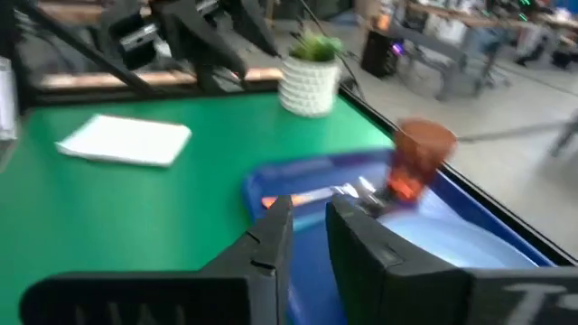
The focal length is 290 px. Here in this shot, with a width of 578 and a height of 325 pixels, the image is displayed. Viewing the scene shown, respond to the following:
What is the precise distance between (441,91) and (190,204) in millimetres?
3400

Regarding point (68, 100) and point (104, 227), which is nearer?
point (104, 227)

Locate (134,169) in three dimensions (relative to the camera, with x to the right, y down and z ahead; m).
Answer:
(-0.248, 0.015, 0.473)

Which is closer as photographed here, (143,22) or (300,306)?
(143,22)

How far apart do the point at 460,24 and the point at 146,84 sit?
339.1 centimetres

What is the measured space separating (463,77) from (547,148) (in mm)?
1130

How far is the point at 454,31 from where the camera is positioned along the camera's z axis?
3085mm

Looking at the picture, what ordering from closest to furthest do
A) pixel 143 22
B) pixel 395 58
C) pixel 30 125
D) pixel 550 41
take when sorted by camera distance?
pixel 143 22
pixel 30 125
pixel 395 58
pixel 550 41

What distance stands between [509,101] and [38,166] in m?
4.21

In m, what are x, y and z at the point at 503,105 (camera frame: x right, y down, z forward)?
(2.419, -0.617, 3.264)

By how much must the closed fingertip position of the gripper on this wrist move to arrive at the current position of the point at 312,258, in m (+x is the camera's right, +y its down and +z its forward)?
(0.020, 0.107, 0.265)

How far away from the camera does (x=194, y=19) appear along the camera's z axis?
24.2 cm

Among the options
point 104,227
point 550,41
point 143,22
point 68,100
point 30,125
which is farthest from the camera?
point 550,41

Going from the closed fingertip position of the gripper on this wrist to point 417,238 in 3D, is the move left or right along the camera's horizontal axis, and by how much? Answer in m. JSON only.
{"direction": "right", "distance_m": 0.170}

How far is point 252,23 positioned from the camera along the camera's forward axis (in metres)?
0.26

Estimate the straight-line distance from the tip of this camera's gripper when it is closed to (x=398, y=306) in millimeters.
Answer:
55

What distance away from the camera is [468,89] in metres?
3.38

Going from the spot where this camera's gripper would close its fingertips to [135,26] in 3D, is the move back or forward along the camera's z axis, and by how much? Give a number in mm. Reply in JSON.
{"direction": "forward", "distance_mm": 121}

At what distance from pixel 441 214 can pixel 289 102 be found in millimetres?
400

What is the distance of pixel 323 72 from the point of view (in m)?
0.64

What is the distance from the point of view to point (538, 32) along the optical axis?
4327 mm

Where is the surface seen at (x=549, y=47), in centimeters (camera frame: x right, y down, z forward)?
(400.1, -172.3, 445.3)

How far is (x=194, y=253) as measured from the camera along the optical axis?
36.1 centimetres

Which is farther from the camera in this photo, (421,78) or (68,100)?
(421,78)

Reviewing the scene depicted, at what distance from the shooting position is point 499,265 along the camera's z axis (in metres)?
0.37

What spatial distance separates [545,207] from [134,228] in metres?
2.37

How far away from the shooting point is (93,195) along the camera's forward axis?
418 millimetres
